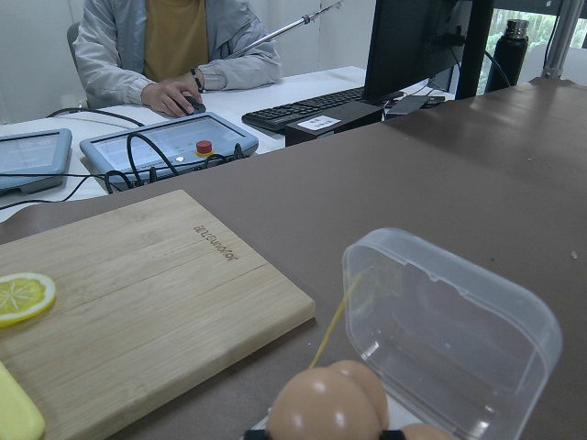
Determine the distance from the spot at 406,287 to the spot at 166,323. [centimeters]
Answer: Looks like 18.7 cm.
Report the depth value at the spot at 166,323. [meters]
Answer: 0.321 m.
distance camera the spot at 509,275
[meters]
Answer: The camera is 0.388 m from the spot at 509,275.
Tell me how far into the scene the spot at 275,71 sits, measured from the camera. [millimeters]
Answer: About 1331 mm.
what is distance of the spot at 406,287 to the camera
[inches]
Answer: 8.9 in from the camera.
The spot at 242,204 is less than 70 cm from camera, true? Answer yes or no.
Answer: Yes
